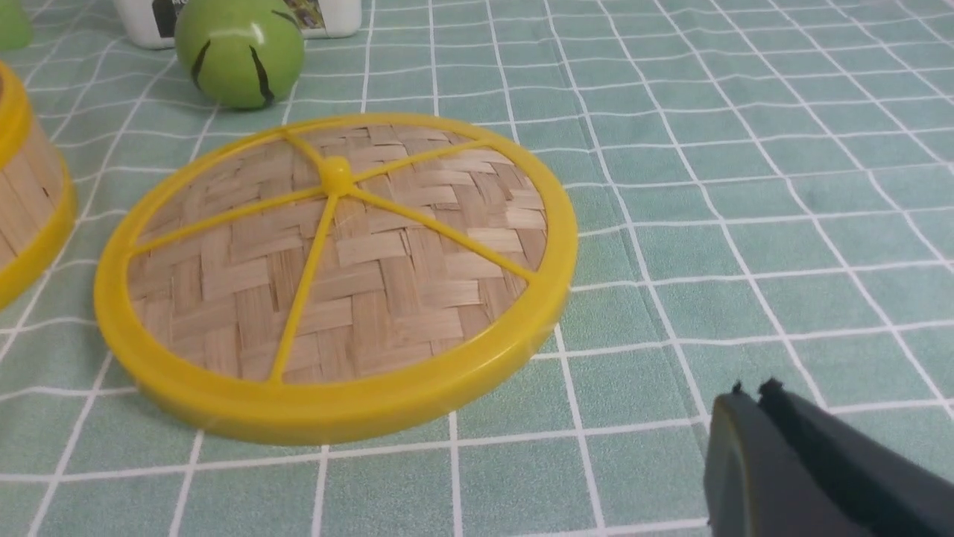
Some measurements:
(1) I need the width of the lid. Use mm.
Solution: 201 mm
